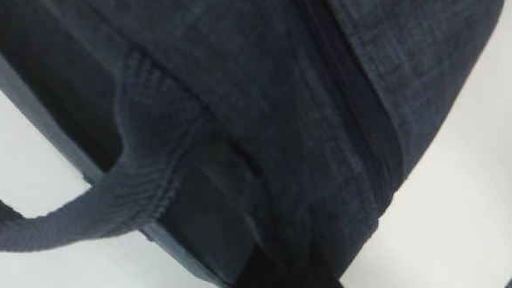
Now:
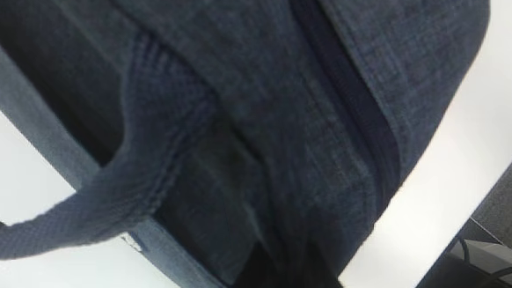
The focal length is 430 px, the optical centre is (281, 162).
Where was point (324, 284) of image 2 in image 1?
on the gripper
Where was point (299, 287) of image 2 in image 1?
on the gripper
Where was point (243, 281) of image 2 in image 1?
on the gripper
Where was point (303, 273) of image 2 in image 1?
on the gripper
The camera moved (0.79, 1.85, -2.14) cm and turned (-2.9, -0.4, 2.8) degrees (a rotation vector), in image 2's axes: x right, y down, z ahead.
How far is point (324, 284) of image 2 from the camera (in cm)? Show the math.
Match in image 1: it moves with the camera, so can't triangulate
Depth by eye ≈ 9.3 cm
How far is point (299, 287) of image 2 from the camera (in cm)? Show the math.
Match in image 1: it moves with the camera, so can't triangulate
Depth by eye ≈ 9.6 cm
